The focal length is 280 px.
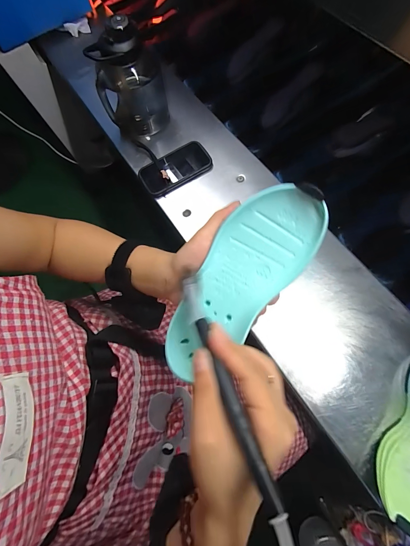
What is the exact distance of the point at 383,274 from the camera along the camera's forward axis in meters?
0.563

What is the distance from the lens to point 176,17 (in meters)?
0.782

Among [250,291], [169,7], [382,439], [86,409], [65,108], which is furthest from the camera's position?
[65,108]

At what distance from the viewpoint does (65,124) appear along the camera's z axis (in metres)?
1.024

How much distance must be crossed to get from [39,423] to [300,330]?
0.400m

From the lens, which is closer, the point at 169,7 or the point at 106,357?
the point at 106,357

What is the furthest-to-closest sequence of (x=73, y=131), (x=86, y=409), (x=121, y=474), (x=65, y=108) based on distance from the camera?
(x=73, y=131) > (x=65, y=108) > (x=121, y=474) > (x=86, y=409)

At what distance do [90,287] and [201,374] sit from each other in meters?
0.354

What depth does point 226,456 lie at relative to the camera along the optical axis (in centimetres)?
19.5

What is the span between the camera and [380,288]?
50.7 cm

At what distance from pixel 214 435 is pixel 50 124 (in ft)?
4.253

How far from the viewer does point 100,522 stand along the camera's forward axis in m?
0.352

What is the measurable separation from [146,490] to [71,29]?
3.717 ft

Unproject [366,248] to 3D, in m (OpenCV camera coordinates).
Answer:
(0.331, -0.063, 0.574)

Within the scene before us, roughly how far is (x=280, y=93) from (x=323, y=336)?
57.2 centimetres

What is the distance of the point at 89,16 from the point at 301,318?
44.07 inches

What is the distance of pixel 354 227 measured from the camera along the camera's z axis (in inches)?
22.96

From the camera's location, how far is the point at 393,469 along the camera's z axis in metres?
0.438

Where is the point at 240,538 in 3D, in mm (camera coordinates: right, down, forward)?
(22, 165, 212)

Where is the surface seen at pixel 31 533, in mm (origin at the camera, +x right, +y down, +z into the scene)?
(-123, 177, 226)

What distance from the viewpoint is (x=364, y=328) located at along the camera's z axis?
49.4cm

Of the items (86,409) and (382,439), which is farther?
(382,439)

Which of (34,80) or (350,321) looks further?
(34,80)
